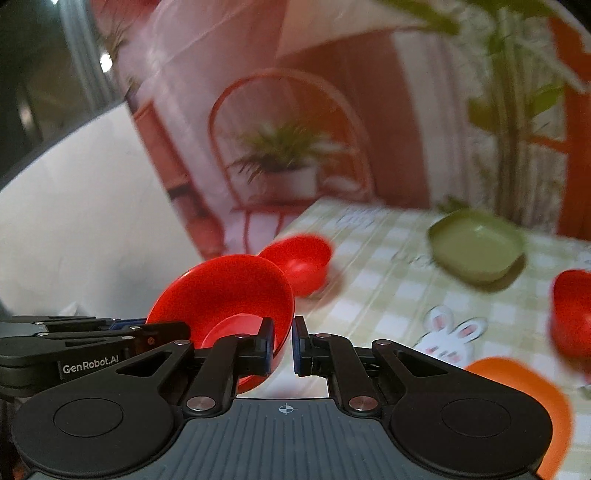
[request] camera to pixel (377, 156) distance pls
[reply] Roughly 508 millimetres from the viewpoint.
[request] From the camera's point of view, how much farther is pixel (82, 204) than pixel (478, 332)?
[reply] That's about 637 millimetres.
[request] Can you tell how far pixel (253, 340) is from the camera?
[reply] Depth: 101 millimetres.
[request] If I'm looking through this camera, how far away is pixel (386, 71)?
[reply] Roughly 364 millimetres from the viewpoint.
